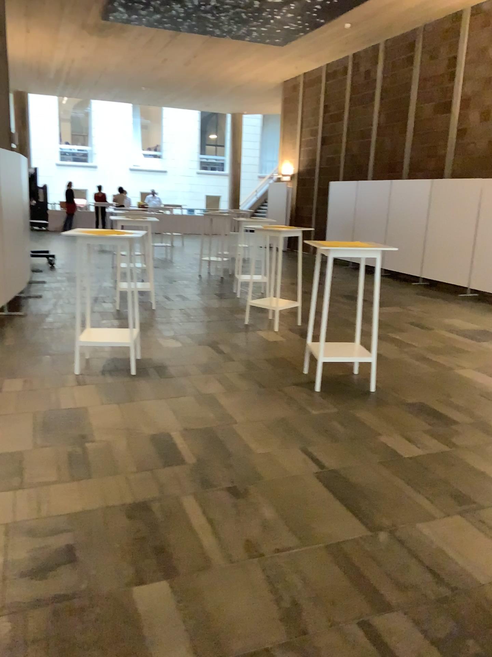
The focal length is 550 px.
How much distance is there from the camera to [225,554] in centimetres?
238

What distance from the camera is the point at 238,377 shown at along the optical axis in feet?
15.3

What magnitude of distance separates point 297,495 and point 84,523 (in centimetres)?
107

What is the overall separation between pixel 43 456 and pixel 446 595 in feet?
7.34

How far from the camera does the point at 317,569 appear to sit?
2.30 meters

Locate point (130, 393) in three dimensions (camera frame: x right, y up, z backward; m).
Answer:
(-0.90, -0.51, -4.22)

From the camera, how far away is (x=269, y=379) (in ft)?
15.2

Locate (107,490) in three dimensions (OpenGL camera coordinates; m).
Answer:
(-0.73, -0.85, -2.86)

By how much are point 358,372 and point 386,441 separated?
4.42 ft

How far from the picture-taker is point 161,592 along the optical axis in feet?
7.04

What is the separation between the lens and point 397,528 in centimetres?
262

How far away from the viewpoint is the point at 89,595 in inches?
83.3

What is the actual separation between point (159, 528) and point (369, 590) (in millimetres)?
975

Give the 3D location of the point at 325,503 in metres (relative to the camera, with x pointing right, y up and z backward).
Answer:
(0.40, -0.91, -2.81)

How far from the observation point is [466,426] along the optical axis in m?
3.86

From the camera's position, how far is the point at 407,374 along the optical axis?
4895mm

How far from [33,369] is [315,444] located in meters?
2.57

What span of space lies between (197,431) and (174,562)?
1.30 metres
